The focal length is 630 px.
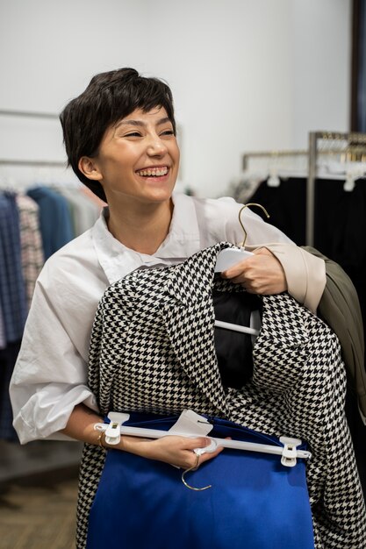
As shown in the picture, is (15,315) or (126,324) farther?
(15,315)

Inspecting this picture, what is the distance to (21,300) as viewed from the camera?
111 inches

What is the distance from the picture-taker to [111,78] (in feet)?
4.21

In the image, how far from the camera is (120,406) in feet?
4.17

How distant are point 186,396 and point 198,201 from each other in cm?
46

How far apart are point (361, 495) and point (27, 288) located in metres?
2.00

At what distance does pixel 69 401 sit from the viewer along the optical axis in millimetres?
1308

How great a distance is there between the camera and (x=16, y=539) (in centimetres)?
258

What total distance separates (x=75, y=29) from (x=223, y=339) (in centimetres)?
324

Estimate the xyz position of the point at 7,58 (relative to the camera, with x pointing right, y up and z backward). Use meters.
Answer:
(-1.01, 1.25, -3.65)

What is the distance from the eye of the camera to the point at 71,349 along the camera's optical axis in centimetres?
134

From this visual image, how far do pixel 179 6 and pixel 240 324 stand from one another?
3435 mm

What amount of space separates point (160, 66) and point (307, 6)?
1.12 m

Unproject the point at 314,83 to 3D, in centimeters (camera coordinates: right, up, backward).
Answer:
(75, 109, -360)

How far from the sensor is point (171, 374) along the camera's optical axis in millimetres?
1192

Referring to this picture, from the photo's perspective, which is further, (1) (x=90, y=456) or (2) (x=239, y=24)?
(2) (x=239, y=24)

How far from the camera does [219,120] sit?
400cm

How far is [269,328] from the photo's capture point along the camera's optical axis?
1130mm

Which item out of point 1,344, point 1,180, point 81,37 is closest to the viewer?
point 1,344

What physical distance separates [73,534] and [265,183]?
177 centimetres

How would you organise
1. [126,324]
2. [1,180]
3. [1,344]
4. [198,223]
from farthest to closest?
1. [1,180]
2. [1,344]
3. [198,223]
4. [126,324]

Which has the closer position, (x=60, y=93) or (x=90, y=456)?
(x=90, y=456)

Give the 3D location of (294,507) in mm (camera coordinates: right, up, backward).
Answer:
(196, -410, -1111)
